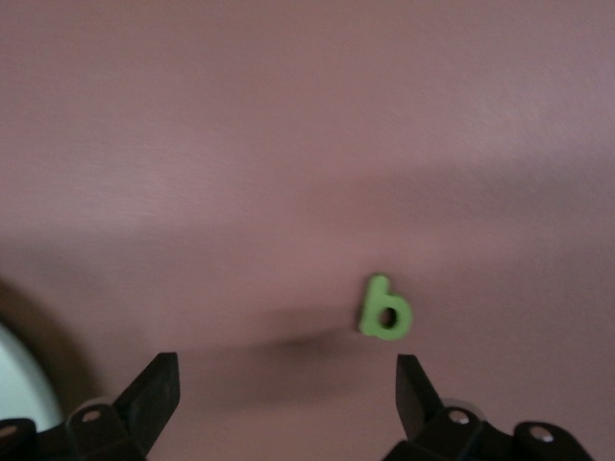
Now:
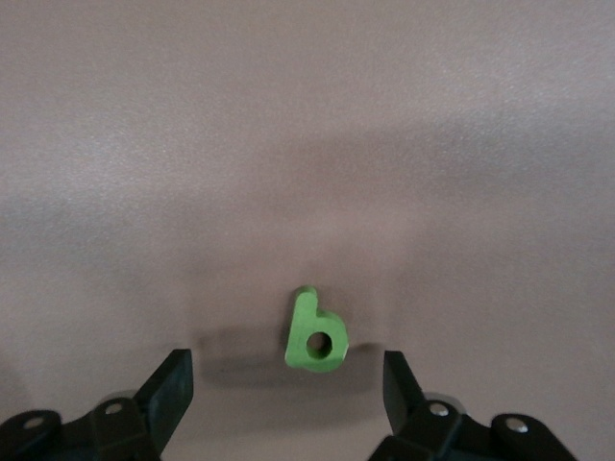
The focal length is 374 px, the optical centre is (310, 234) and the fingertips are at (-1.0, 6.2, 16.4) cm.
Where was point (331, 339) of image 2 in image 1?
[398, 314]
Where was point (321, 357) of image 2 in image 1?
[390, 328]
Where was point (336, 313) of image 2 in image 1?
[402, 294]
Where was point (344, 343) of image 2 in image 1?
[409, 318]
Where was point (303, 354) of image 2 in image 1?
[374, 325]
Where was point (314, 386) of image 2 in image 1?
[382, 352]
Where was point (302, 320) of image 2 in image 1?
[375, 297]
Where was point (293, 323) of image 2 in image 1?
[367, 299]
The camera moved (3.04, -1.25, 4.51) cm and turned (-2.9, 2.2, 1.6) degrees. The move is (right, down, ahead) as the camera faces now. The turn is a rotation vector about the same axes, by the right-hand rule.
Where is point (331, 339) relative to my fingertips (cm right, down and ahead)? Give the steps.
In image 1: (398, 314)
Lens distortion: small
With the camera's turn undone = (398, 314) rotated by (2.9, -2.2, -1.6) degrees = (384, 292)
Disparity in x = 384 - 331 = 53 px
Pixels from centre = 384 - 310 = 74 px
Depth = (focal length * move right - pixels from centre * move ahead) / disparity = (374 * 3.04 - 74 * 4.51) / 53 = (1136.96 - 333.74) / 53 = 803.22 / 53 = 15.2 cm
Right of the camera = (x - centre x) * depth / focal length = (331 - 310) * 15.2 / 374 = 0.9 cm
Down from the camera = (y - centre y) * depth / focal length = (339 - 234) * 15.2 / 374 = 4.3 cm
Offset = (right, down, depth) - fingertips = (0.9, 4.3, 15.2) - (-1.0, 6.2, 16.4) = (1.9, -1.9, -1.2) cm
Would the fingertips close on that exact spot? no
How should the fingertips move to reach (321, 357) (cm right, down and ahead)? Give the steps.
In image 1: (390, 328)
Lens distortion: small
With the camera's turn undone = (390, 328) rotated by (2.9, -2.2, -1.6) degrees = (377, 305)
Disparity in x = 377 - 321 = 56 px
Pixels from centre = 377 - 310 = 67 px
Depth = (focal length * move right - pixels from centre * move ahead) / disparity = (374 * 3.04 - 67 * 4.51) / 56 = (1136.96 - 302.17) / 56 = 834.79 / 56 = 14.9 cm
Right of the camera = (x - centre x) * depth / focal length = (321 - 310) * 14.9 / 374 = 0.4 cm
Down from the camera = (y - centre y) * depth / focal length = (357 - 234) * 14.9 / 374 = 4.9 cm
Offset = (right, down, depth) - fingertips = (0.4, 4.9, 14.9) - (-1.0, 6.2, 16.4) = (1.4, -1.3, -1.5) cm
Would the fingertips close on that exact spot? maybe
